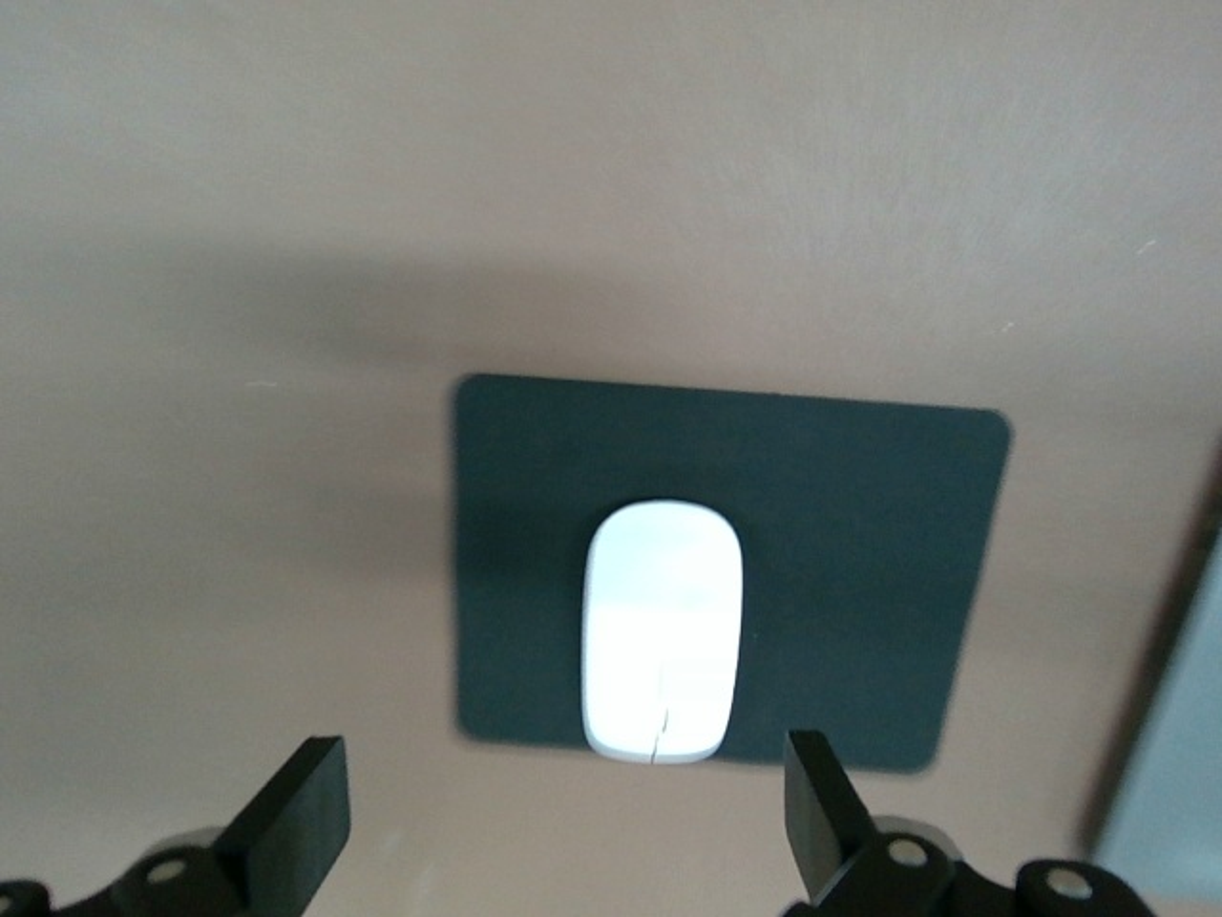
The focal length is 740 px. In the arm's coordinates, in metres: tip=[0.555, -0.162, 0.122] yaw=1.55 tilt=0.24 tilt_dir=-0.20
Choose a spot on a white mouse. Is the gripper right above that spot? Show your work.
White mouse: pixel (663, 564)
Spot straight below the gripper: (602, 525)
Error right in the image ≈ 0.022 m
Error up in the image ≈ -0.017 m
Image right, in the arm's axes = (cos(yaw), sin(yaw)) = (cos(1.55), sin(1.55)) = (0.021, 1.000)
Image up, in the arm's axes = (-sin(yaw), cos(yaw)) = (-1.000, 0.021)
Move = error right × image right + error up × image up = 0.022 × (0.021, 1.000) + (-0.017) × (-1.000, 0.021) = (0.017, 0.022) m
New position = tip + move = (0.555, -0.162) + (0.017, 0.022) = (0.572, -0.140) m
Distance to move = √(0.017² + 0.022²) = 0.028 m
Lined up (within 0.02 m)? 0.028 ≥ 0.02, so no
